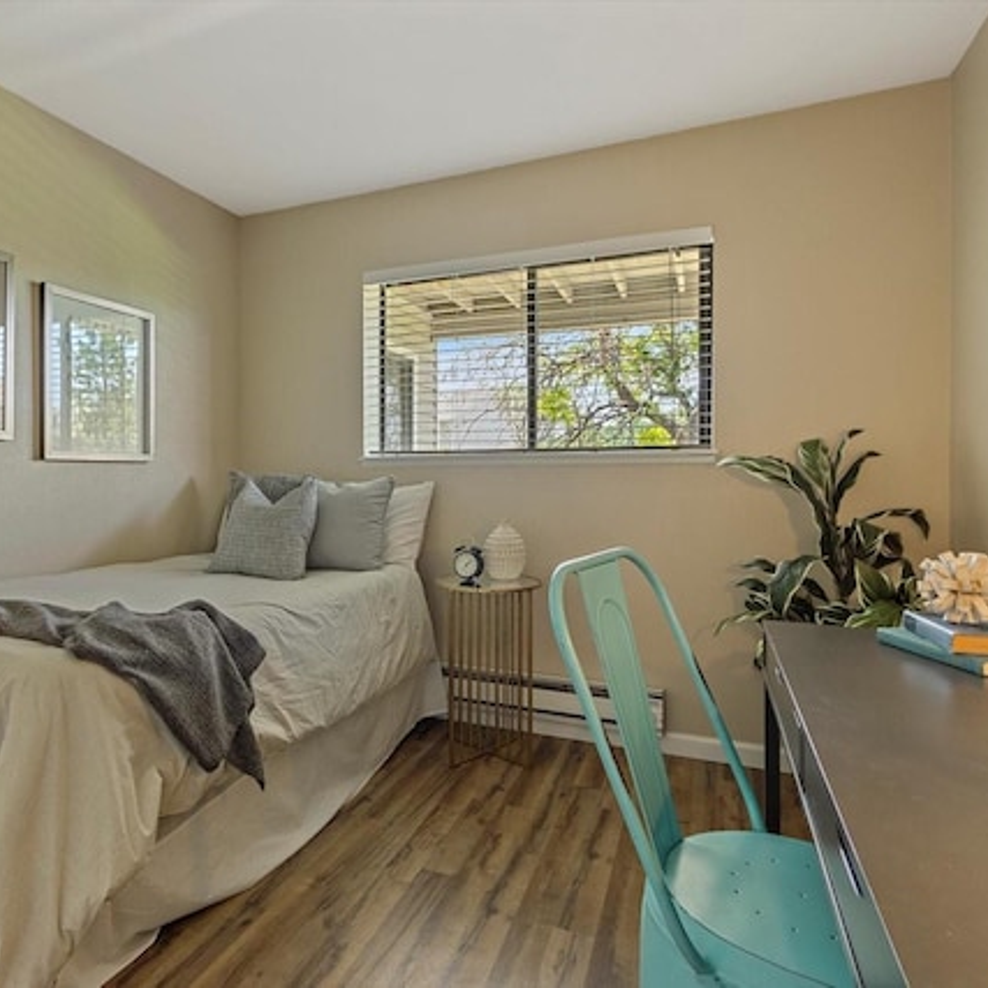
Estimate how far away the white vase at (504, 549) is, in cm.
274.0
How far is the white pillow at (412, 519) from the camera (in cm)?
300.2
